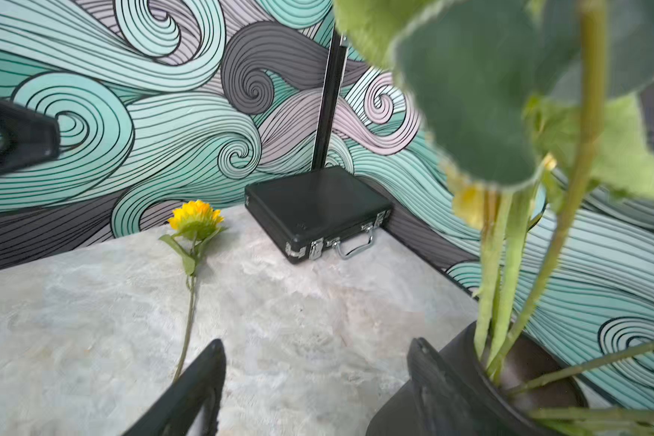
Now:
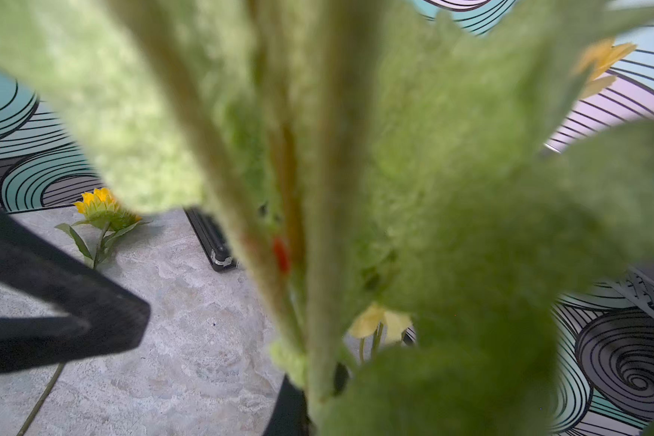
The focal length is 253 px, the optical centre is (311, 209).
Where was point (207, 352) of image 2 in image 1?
[301, 334]
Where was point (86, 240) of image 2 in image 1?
[184, 246]
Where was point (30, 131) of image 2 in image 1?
[129, 165]
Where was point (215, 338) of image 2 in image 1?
[305, 322]
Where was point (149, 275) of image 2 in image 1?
[236, 273]
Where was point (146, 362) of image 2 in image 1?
[250, 344]
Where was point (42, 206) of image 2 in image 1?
[139, 231]
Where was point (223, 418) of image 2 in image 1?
[330, 392]
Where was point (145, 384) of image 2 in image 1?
[254, 363]
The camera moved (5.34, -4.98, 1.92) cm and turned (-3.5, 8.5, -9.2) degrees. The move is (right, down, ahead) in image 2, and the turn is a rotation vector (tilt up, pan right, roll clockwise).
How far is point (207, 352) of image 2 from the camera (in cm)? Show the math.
Match in image 1: (301, 334)
Lens distortion: small, but non-square pixels can throw off triangulation
Depth by eye ≈ 37.0 cm
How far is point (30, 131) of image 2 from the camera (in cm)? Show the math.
Match in image 1: (129, 165)
Lens distortion: small
With the camera's turn undone = (129, 165) rotated by (3.5, -8.5, 9.2) degrees = (74, 106)
Parallax in x = 74 - 30 = 44 px
Pixels from centre = 74 - 311 = -237 px
Depth = (focal length × move right - pixels from centre × move ahead) / parallax = (253 × 5.34 - (-237) × 1.92) / 44 = (1351.02 - (-455.04)) / 44 = 1806.06 / 44 = 41.0 cm
